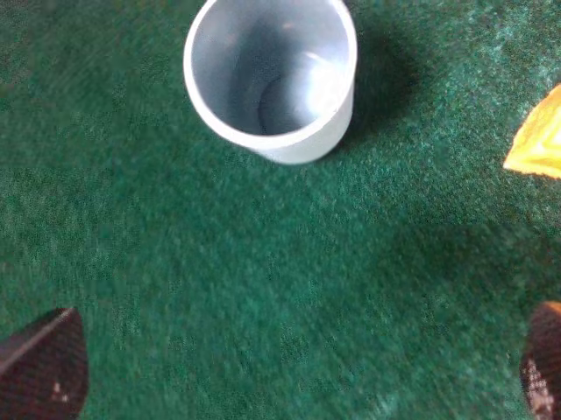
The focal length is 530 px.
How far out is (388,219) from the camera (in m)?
0.319

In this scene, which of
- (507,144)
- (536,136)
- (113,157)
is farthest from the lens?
(113,157)

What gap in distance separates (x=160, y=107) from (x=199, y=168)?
0.047m

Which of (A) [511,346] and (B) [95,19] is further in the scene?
(B) [95,19]

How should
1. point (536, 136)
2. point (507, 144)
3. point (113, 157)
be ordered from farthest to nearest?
1. point (113, 157)
2. point (507, 144)
3. point (536, 136)

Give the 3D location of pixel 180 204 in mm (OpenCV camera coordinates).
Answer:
(-63, -2, 338)

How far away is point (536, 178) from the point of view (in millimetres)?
308

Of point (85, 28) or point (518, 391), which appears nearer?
point (518, 391)

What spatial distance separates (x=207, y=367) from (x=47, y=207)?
14.7cm

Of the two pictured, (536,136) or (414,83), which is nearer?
(536,136)

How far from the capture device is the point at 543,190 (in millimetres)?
307

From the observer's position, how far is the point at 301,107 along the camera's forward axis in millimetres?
325

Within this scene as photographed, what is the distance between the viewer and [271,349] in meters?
0.327

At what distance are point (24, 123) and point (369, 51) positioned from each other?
0.228 metres

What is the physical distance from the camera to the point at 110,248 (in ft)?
1.127

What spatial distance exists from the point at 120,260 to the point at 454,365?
8.39 inches

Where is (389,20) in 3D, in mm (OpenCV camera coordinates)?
(66, -112, 323)

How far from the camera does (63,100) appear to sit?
0.351 meters

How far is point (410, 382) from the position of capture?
31.5 centimetres

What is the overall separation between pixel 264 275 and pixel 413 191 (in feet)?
0.339

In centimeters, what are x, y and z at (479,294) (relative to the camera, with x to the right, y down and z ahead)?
(11.6, 5.1, 31.0)

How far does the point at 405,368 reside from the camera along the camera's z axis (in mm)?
315

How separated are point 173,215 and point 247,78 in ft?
0.326
